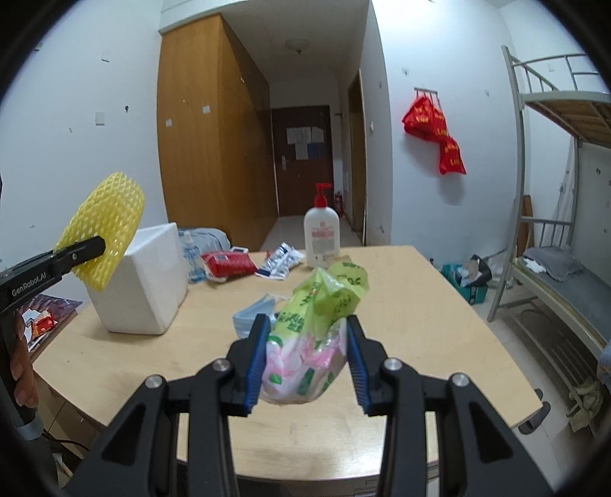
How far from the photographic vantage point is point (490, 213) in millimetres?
1572

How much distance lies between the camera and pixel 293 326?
0.105 meters

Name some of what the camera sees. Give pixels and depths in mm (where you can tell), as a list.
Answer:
- red packet (229,264): 519 mm
- bunk bed (554,229)
- blue-white wrapper (281,260): 572 mm
- lotion pump bottle (322,229): 521 mm
- small clear bottle (191,256)
- white foam box (149,283): 328 mm

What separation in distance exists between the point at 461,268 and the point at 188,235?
1.954 m

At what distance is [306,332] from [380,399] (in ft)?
0.154

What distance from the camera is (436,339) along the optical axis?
310 mm

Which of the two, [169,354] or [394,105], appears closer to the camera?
[169,354]

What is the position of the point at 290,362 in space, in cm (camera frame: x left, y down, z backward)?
(0.6, 4.2, -9.0)

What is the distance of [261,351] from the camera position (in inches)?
3.57

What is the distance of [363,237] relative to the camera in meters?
2.654

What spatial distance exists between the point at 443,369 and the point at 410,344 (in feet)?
0.224

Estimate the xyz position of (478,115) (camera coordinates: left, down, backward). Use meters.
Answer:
(-1.414, -1.191, -1.242)

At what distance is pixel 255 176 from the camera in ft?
8.804

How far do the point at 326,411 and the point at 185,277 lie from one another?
414mm

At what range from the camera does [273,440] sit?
193 millimetres

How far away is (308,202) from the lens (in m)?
4.214

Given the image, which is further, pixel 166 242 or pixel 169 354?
pixel 166 242

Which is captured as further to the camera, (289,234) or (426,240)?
(289,234)
